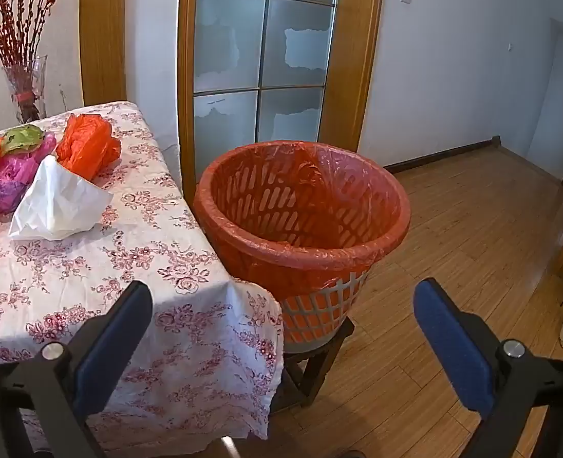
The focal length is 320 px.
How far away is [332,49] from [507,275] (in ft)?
5.326

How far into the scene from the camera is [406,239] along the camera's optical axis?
157.6 cm

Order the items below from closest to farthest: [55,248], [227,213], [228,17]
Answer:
1. [55,248]
2. [227,213]
3. [228,17]

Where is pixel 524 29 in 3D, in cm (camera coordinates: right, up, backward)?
(279.4, 217.1, -223.1)

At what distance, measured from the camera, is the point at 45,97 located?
790 millimetres

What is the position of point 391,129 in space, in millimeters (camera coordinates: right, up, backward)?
(726, 640, -1909)

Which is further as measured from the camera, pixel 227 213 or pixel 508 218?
pixel 508 218

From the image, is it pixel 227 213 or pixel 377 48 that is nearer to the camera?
pixel 227 213

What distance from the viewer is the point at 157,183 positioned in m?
0.365

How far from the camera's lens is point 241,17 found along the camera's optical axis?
1272 millimetres

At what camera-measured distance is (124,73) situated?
903 millimetres

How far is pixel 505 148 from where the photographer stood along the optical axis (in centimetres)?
326.2

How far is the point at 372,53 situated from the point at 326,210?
1.302 metres

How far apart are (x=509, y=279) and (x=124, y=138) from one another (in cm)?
177.8

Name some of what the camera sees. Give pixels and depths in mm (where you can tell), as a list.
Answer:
- glass door [266,15]
- white bag [56,205]: 246 mm
- orange bag [302,210]: 576 mm

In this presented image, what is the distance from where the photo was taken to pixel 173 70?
1.009 meters

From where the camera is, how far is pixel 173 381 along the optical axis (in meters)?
0.302

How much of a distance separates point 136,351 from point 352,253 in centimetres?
22.4
